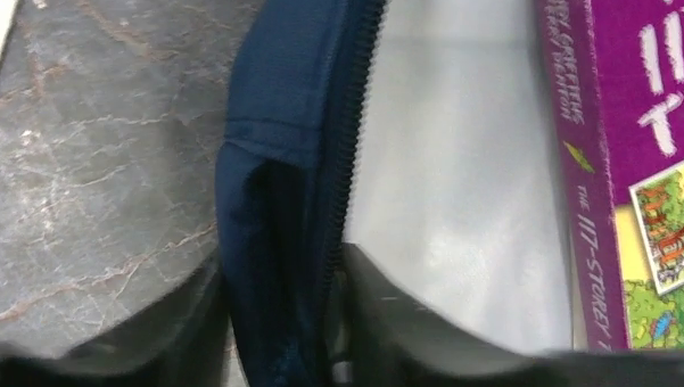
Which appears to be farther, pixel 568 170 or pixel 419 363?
pixel 568 170

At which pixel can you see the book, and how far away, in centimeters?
(680, 147), 14.4 centimeters

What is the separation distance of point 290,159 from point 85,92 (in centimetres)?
8.1

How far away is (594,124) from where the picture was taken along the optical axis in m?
0.142

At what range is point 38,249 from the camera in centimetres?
15.1

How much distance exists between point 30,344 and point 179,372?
12.2 cm

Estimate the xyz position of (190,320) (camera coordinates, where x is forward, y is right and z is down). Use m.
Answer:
(0.085, -0.027, 0.023)

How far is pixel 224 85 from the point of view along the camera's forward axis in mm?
157

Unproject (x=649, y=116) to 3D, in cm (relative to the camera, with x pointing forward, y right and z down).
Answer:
(13.9, 8.2, -2.1)

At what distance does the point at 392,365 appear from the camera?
2.90 inches

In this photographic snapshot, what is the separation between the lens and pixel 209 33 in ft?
0.497

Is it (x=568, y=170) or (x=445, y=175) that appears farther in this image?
(x=445, y=175)

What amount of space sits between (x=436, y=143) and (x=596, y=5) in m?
0.073

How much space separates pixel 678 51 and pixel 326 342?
0.384 feet

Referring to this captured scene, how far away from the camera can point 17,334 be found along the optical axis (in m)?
0.155

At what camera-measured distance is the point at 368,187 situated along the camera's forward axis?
0.186 metres

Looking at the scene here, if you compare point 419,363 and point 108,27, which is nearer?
point 419,363

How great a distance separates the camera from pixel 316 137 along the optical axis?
0.329ft
